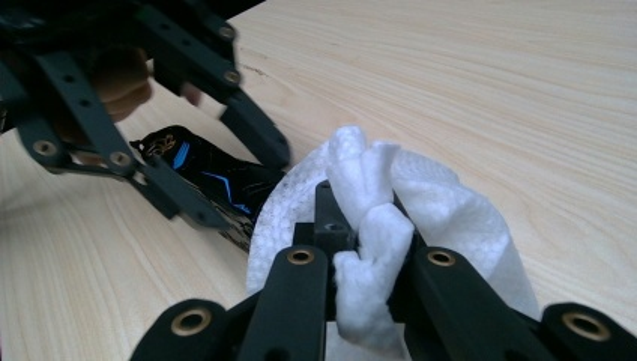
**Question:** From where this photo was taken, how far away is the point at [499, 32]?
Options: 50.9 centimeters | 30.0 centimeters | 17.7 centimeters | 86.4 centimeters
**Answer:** 30.0 centimeters

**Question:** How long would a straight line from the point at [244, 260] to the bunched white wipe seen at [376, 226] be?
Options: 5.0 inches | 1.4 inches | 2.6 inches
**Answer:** 5.0 inches

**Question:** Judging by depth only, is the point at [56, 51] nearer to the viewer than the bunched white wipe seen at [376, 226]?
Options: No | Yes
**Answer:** No

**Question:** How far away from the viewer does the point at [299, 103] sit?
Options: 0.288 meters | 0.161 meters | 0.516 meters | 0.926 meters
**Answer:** 0.288 meters

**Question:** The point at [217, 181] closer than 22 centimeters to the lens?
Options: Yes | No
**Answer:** Yes

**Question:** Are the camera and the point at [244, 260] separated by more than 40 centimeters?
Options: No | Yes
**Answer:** No

